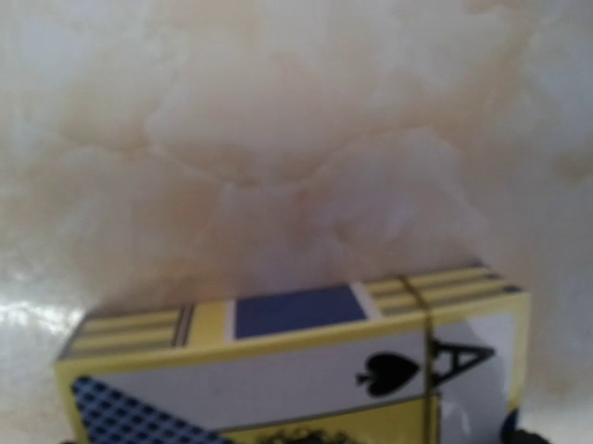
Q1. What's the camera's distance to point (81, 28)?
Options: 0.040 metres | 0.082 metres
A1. 0.082 metres

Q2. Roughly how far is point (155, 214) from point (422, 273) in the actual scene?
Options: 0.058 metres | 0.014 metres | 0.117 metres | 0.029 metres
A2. 0.058 metres

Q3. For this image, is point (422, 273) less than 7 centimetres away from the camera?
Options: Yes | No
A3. No

